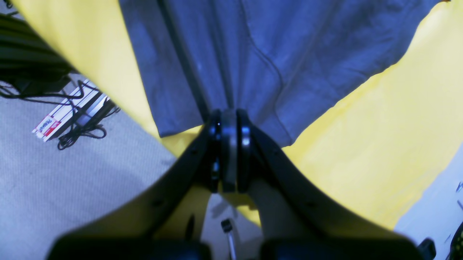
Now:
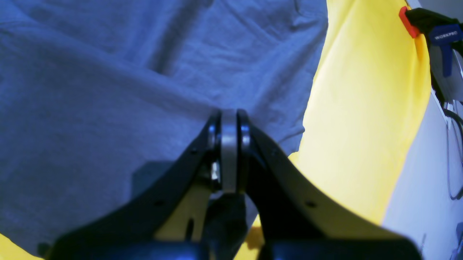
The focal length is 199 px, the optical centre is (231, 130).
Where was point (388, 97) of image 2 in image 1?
out of view
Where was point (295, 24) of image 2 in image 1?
out of view
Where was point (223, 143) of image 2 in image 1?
moved
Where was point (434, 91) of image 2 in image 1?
out of view
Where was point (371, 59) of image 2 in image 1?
out of view
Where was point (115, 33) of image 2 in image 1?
out of view
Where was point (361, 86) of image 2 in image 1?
out of view
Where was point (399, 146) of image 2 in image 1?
out of view
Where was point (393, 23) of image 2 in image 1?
out of view
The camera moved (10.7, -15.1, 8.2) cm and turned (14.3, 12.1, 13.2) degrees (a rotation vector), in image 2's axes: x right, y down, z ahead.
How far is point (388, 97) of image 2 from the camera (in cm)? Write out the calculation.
Same point in image 1: out of view, so can't triangulate
Estimated depth ≈ 31.1 cm
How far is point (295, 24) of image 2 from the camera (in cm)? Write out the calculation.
Same point in image 1: out of view, so can't triangulate
Estimated depth ≈ 22.1 cm
